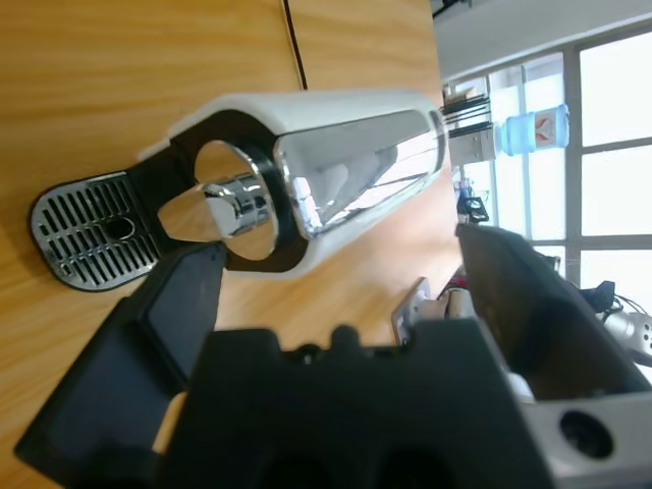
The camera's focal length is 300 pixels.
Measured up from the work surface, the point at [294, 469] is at 11 in.
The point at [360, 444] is 11 in above the work surface.
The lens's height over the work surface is 12 in.
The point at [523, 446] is 12 in above the work surface.
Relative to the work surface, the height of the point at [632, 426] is 13 in.
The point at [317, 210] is 8 in above the work surface.
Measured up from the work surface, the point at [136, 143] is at 0 in.
